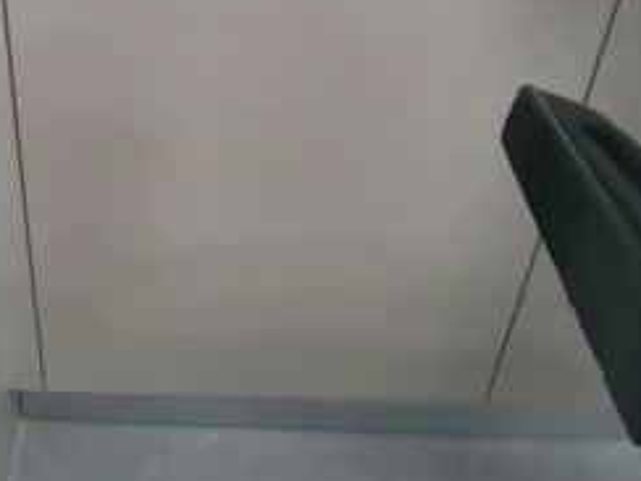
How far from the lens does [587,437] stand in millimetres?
974

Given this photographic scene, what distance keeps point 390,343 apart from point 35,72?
388 millimetres

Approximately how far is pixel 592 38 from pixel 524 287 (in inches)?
8.94

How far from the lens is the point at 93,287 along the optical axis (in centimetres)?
68.7

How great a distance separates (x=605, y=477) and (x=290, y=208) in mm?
484

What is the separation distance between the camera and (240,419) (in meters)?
0.889

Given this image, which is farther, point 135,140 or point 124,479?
point 124,479

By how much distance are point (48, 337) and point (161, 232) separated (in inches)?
6.08

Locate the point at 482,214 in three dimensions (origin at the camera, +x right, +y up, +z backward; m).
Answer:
(0.118, 0.022, -0.694)

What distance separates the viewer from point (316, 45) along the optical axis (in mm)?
577

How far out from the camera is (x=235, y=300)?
2.358 feet

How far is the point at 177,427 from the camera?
2.917ft

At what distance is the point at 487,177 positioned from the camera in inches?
26.45

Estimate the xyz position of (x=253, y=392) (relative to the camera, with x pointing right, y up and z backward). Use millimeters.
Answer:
(-64, -137, -793)

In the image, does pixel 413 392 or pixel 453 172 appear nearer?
pixel 453 172

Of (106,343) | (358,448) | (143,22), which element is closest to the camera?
(143,22)

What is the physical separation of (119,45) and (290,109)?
12.9 centimetres

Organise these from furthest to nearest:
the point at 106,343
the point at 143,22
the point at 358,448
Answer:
the point at 358,448 > the point at 106,343 > the point at 143,22

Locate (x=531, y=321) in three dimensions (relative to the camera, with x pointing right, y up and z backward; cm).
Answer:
(17.1, -6.6, -78.2)

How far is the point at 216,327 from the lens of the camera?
737mm

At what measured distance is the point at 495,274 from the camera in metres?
0.738

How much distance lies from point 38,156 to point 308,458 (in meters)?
0.446

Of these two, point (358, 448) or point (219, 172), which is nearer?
point (219, 172)
